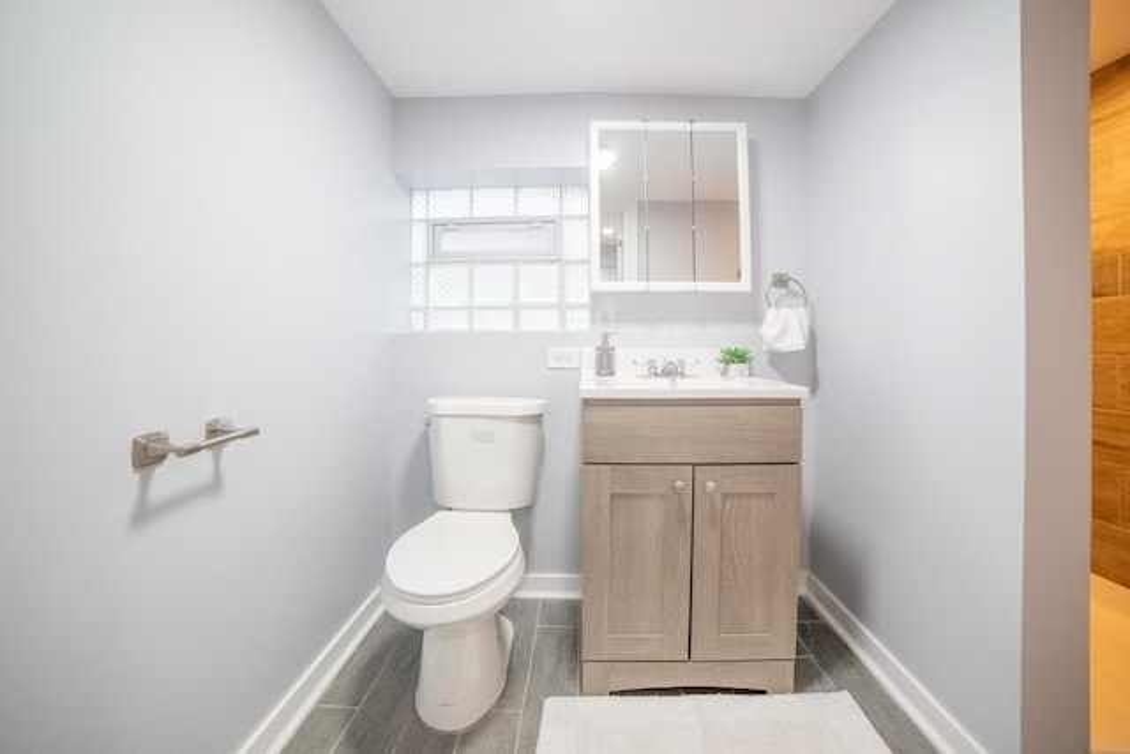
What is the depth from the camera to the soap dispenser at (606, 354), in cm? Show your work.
Edge pixels: (604, 332), (605, 377)
True span across the view: about 17.8 cm
Span in the image = sqrt((605 - 604)^2 + (377 - 332)^2) = 45 px
Focal length: about 410 px
Depth = focal length * true span / span in the image = 410 * 17.8 / 45 = 162.2 cm
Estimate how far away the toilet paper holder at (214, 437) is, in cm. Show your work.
Edge pixels: (131, 459), (258, 428)
True span across the view: about 24.6 cm
Span in the image = sqrt((258 - 131)^2 + (459 - 428)^2) = 131 px
Depth = focal length * true span / span in the image = 410 * 24.6 / 131 = 77.0 cm
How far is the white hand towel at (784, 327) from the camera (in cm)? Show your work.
Edge pixels: (760, 329), (809, 329)
True span across the view: about 19.2 cm
Span in the image = 809 - 760 = 49 px
Depth = focal length * true span / span in the image = 410 * 19.2 / 49 = 160.7 cm
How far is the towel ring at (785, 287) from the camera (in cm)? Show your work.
Edge pixels: (765, 294), (807, 295)
True span across the view: about 17.9 cm
Span in the image = sqrt((807 - 765)^2 + (295 - 294)^2) = 42 px
Depth = focal length * true span / span in the image = 410 * 17.9 / 42 = 174.7 cm
